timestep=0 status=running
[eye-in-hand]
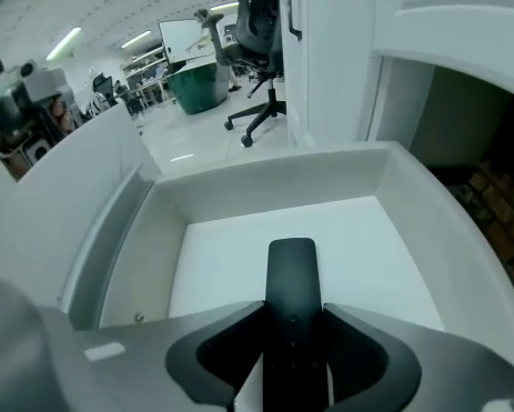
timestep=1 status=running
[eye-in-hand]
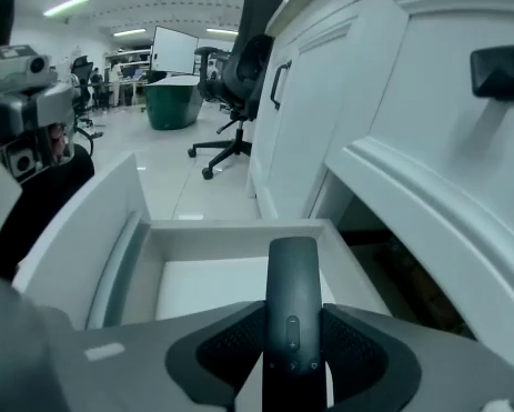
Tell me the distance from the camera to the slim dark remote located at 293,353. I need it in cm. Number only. 8.0
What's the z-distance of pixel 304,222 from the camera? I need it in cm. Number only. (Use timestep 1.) 21.5
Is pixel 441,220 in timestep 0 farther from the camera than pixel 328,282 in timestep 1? No.
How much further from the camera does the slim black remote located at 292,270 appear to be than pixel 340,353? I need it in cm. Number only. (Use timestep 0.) 4.1
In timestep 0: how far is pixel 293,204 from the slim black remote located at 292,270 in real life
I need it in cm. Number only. 6.8
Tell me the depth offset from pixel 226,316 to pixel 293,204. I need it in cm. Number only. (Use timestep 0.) 7.6
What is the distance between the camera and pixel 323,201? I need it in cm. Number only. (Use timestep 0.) 15.4
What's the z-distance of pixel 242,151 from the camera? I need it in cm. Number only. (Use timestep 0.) 89.6
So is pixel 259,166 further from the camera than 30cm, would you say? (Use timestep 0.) No.
